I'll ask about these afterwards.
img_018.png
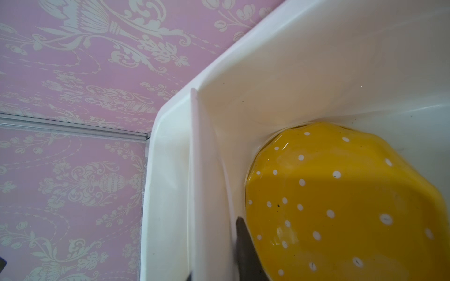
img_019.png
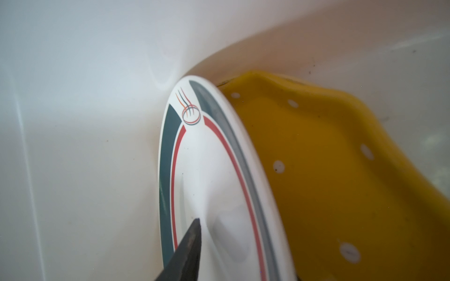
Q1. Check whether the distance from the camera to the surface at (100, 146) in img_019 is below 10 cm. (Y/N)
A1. N.

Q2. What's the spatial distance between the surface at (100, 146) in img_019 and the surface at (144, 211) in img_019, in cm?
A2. 7.5 cm.

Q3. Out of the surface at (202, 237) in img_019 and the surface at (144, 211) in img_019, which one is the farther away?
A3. The surface at (144, 211) in img_019.

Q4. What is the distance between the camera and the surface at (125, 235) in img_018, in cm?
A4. 70.4 cm.

